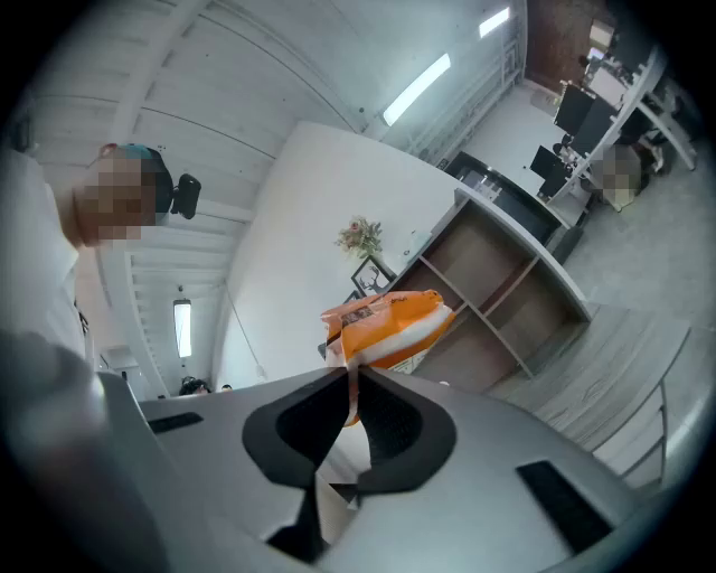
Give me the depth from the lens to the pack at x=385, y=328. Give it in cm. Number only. 11.1
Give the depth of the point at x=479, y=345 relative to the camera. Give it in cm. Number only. 55.5
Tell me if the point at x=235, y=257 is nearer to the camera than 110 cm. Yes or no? no
